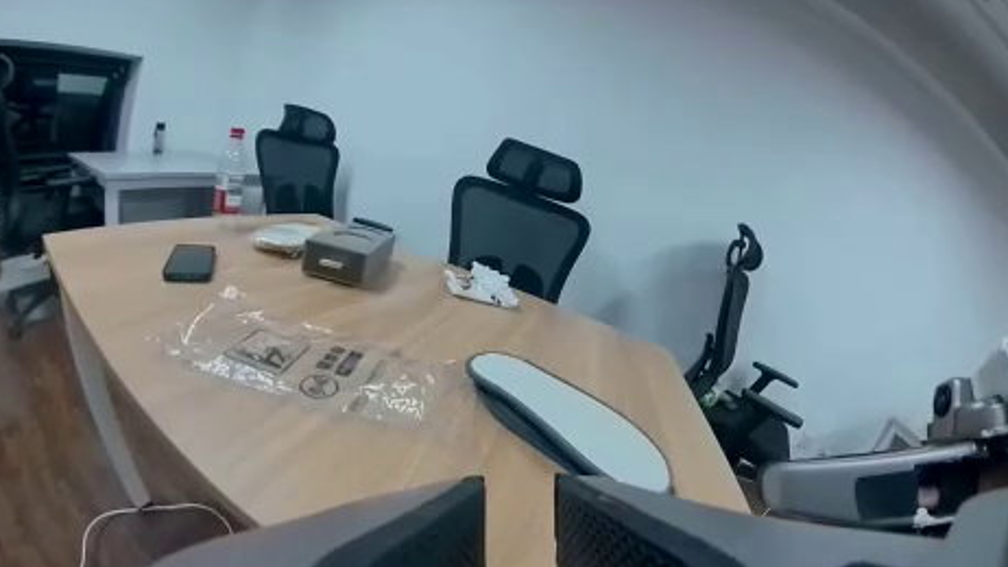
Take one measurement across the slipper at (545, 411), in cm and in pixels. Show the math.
Real size ≈ 26.4 cm
Opposite edges: (467, 365), (673, 488)
Size in the image = √((673 − 467)² + (488 − 365)²) = 240 px
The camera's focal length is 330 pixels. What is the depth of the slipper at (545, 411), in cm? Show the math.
Distance = focal length × real size / size in the image = 330 × 26.4 / 240 = 36.3 cm
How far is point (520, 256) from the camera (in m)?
1.202
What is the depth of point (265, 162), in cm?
120.5
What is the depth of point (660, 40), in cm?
124.0
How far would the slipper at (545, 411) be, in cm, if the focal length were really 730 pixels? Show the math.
Distance = focal length × real size / size in the image = 730 × 26.4 / 240 = 80.3 cm
